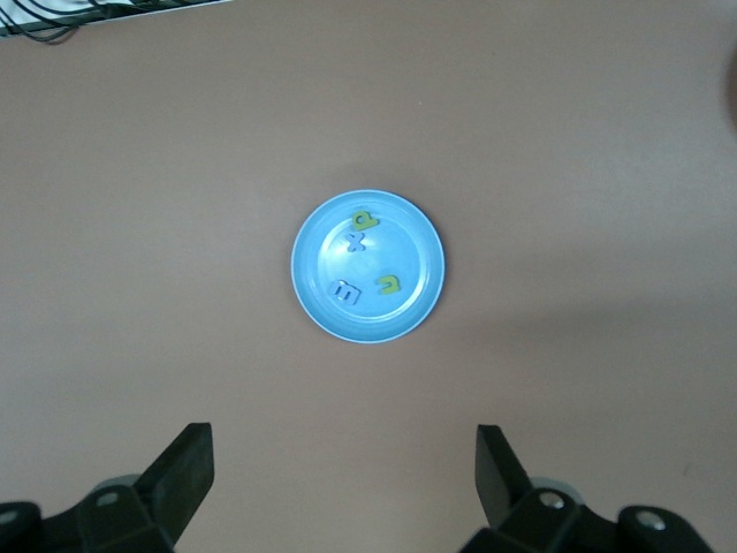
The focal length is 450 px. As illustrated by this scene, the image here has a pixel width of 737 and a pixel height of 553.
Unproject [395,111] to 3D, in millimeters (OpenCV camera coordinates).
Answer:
(31, -224, 585)

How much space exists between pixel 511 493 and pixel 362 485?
57.5cm

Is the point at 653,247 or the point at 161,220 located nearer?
the point at 653,247

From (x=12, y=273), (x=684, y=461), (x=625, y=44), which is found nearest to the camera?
(x=625, y=44)

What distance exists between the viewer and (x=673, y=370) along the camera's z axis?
58.4 cm

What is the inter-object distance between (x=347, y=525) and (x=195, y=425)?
1.923ft

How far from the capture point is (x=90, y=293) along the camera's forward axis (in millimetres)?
644

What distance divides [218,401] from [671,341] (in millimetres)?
626

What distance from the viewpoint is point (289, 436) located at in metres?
0.638

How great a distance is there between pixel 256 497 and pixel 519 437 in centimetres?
38.9

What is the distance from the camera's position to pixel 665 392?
0.587m

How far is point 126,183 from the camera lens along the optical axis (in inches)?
24.61

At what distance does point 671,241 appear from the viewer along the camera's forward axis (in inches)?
22.41

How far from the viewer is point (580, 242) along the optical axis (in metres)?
0.579

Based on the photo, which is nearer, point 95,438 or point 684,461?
point 684,461

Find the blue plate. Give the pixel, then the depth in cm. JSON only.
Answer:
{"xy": [405, 313], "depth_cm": 59.5}

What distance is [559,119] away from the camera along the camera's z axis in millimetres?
568

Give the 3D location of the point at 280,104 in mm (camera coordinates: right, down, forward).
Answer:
(-123, -238, 597)
